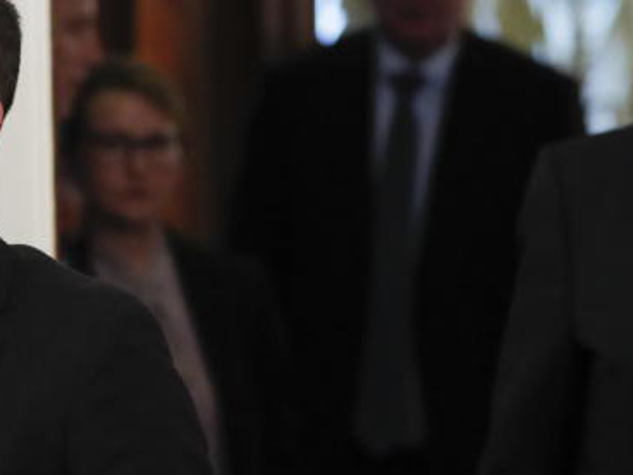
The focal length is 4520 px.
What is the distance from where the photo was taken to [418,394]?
32.5 feet

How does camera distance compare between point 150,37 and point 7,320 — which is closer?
point 7,320

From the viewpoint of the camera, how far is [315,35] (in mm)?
14657

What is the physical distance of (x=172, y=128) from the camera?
8.29m

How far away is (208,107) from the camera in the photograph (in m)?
13.7

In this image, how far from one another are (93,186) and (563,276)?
128 inches

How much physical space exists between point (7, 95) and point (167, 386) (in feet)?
1.16

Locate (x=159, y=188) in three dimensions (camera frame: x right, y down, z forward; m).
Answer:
(-0.29, -0.09, 8.31)

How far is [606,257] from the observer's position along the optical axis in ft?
16.7

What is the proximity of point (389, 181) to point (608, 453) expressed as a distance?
5409 millimetres

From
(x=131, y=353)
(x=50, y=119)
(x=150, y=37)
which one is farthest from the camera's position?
(x=150, y=37)

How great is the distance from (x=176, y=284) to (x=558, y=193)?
3.24 metres

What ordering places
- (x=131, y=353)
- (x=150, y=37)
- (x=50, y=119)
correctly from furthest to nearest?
(x=150, y=37)
(x=50, y=119)
(x=131, y=353)

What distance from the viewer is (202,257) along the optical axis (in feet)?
28.0

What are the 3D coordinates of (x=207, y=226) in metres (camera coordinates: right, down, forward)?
(-0.33, -0.03, 13.83)

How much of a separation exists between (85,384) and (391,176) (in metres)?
6.57

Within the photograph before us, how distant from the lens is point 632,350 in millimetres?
4963

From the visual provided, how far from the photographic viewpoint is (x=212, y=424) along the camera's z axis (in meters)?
8.39

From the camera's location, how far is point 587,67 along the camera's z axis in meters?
14.6

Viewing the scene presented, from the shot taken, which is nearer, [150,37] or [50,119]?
[50,119]

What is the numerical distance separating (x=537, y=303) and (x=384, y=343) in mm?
5014

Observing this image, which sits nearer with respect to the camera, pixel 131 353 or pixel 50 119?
pixel 131 353

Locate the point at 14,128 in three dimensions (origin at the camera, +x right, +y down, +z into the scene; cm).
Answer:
(-37, -13, 550)
